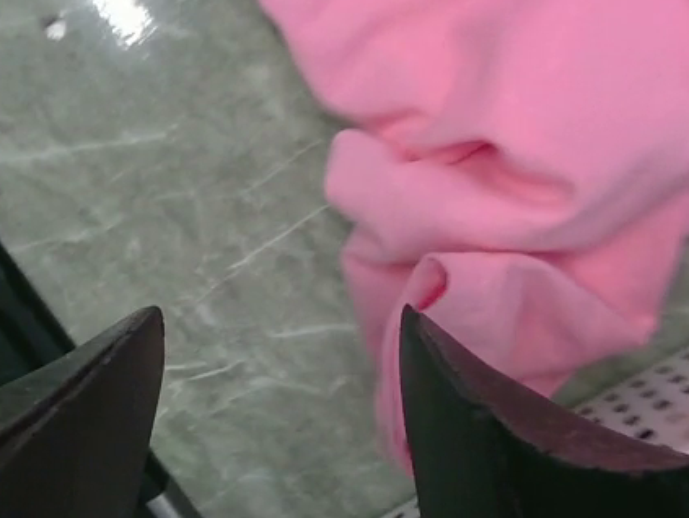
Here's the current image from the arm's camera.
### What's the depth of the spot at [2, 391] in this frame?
That's 9.4 centimetres.

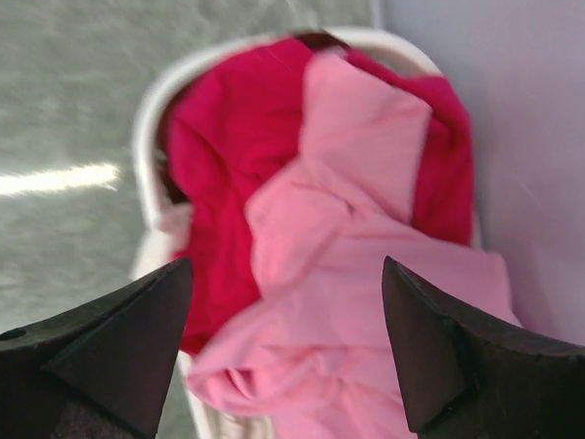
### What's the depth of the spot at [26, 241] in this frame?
That's 33.4 centimetres.

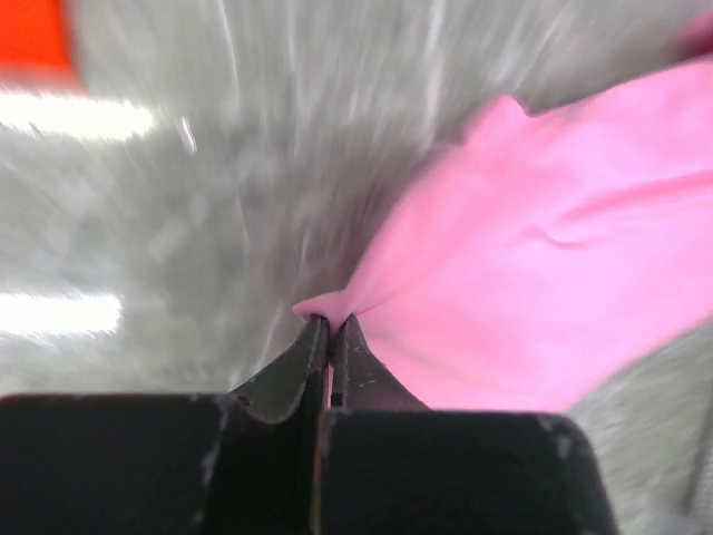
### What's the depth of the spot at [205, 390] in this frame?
That's 26.6 centimetres.

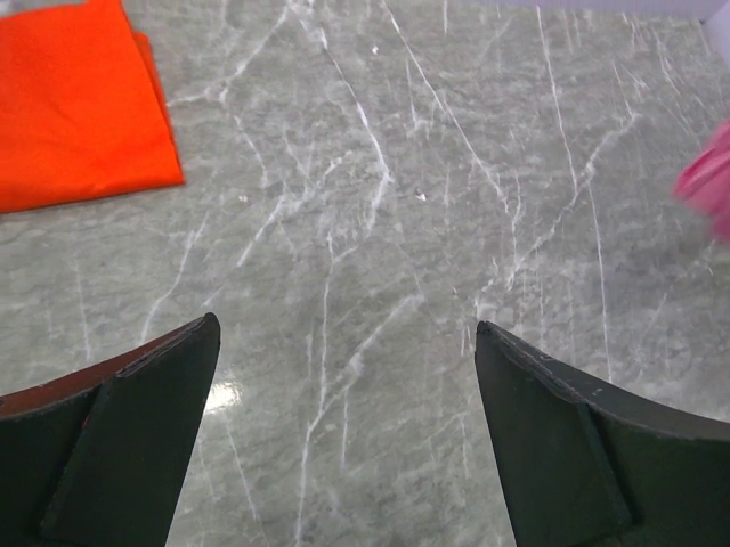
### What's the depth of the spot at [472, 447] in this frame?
That's 37.7 centimetres.

